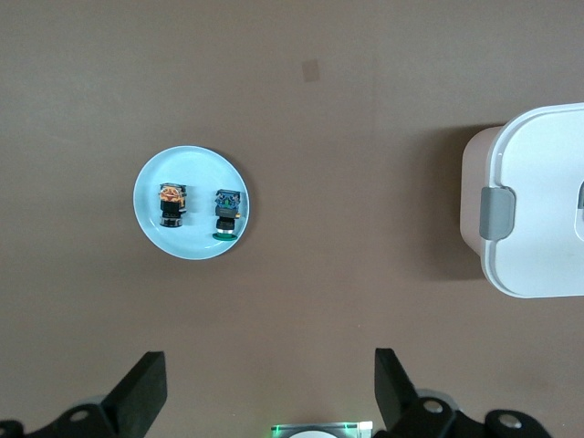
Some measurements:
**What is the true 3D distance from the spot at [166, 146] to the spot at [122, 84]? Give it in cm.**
Roughly 11.0 cm.

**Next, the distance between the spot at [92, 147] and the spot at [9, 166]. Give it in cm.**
Roughly 14.3 cm.

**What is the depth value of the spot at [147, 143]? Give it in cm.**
Roughly 55.4 cm.

